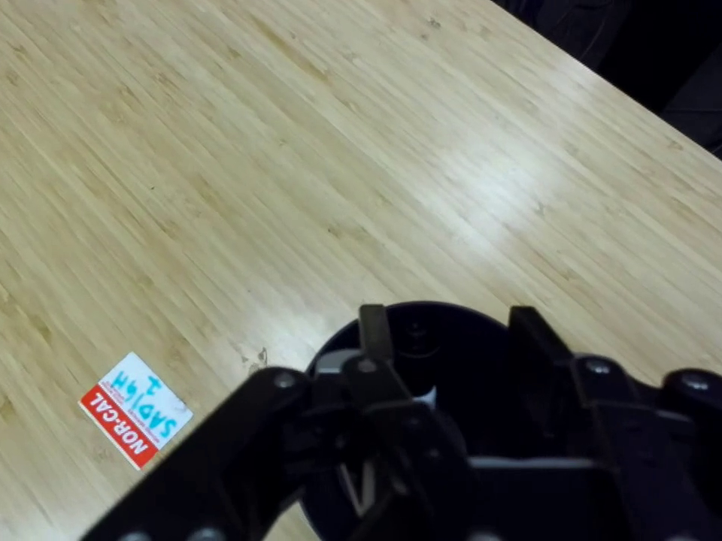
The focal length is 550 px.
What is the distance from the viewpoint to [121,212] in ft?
1.089

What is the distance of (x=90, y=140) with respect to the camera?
35.0 cm

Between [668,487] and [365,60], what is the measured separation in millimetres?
345

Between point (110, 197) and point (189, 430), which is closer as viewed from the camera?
point (189, 430)

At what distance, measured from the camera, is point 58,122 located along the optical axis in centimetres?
35.4

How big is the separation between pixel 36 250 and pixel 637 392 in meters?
0.325

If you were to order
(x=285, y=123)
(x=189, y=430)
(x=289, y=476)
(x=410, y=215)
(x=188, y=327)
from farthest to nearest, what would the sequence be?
(x=285, y=123)
(x=410, y=215)
(x=188, y=327)
(x=189, y=430)
(x=289, y=476)

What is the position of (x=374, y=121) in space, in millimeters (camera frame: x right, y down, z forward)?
(8, -97, 357)

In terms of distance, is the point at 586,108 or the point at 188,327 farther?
the point at 586,108

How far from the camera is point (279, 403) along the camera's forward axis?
108 millimetres

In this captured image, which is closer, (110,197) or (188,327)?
(188,327)

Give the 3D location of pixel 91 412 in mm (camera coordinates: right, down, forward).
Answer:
(-142, 75, 289)

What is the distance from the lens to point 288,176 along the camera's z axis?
342mm

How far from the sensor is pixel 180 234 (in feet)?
1.072

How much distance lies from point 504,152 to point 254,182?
0.517ft

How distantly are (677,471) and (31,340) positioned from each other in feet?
1.041

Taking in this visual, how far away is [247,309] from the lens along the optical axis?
31.0 centimetres

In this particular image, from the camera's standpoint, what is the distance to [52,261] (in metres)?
0.320

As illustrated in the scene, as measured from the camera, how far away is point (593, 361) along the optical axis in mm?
130

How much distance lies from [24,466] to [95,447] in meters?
0.036

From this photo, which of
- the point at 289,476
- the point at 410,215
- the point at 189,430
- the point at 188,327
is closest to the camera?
the point at 289,476

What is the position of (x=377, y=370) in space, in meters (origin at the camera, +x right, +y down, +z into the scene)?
(0.004, 0.022, 0.124)

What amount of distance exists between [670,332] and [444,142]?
17.1cm
